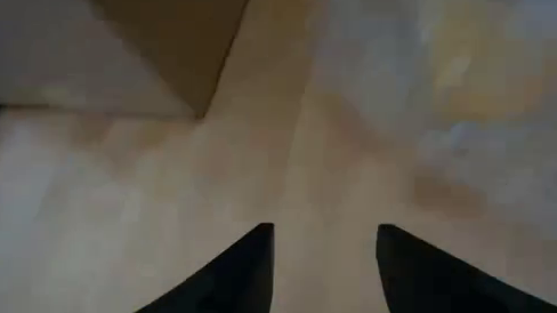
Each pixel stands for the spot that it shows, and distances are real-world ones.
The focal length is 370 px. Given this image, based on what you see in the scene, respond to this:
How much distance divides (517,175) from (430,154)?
0.052m

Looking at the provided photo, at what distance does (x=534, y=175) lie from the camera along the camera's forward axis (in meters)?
0.215

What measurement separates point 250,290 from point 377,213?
17.5 centimetres

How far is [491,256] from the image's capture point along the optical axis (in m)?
0.201

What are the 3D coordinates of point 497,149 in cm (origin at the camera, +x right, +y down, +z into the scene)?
(13.9, -0.5, 23.0)

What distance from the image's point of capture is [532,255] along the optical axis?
0.195 m

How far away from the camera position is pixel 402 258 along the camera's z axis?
0.083m

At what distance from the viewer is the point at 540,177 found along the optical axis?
0.702 ft

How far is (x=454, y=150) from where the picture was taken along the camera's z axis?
0.778 ft

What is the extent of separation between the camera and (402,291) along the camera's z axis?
0.276 ft

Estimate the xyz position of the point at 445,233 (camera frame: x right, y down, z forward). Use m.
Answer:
(0.099, 0.046, 0.214)

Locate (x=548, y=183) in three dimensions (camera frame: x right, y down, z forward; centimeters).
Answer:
(15.9, 1.6, 21.1)

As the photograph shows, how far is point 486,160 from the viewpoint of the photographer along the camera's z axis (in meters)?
0.228

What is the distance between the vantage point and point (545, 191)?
209 mm

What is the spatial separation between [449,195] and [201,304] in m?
0.203
